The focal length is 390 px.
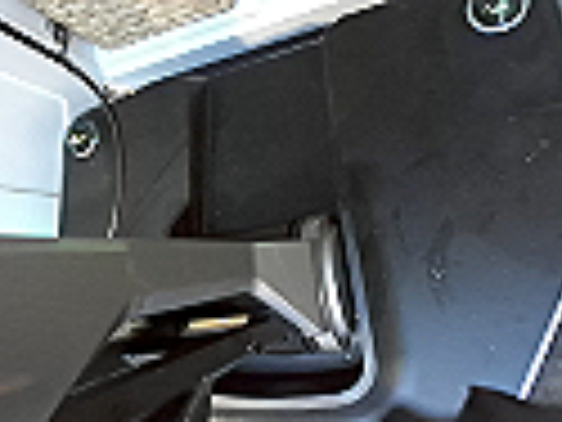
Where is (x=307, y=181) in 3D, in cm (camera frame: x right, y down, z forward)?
(3.1, -3.4, 46.1)

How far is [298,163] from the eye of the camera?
1.548ft

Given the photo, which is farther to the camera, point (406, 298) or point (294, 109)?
point (294, 109)

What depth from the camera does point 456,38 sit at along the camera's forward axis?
0.41 m

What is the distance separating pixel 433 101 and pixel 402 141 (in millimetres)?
51

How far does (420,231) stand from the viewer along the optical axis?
0.38 metres

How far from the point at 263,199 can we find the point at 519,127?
0.27 m

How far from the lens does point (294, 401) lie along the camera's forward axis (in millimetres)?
367

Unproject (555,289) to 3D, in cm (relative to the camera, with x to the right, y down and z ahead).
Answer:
(23.1, 6.6, 33.3)

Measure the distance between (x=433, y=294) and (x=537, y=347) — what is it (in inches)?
3.51

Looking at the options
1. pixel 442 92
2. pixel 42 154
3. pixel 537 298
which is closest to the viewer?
pixel 537 298

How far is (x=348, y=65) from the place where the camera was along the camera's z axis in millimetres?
447

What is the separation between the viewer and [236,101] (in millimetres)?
540

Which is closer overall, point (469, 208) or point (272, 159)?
point (469, 208)

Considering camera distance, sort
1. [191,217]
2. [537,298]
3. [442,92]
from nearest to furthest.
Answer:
[537,298] < [442,92] < [191,217]

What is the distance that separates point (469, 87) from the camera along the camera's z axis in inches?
15.41

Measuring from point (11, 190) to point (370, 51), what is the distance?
0.58 meters

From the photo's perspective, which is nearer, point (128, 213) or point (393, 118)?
point (393, 118)

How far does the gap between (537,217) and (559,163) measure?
0.05 m

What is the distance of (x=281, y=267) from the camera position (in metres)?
0.27

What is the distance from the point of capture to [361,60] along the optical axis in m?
0.44

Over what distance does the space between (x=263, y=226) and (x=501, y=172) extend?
252 mm

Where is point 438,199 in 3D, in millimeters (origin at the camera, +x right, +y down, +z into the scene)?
(152, -11, 381)
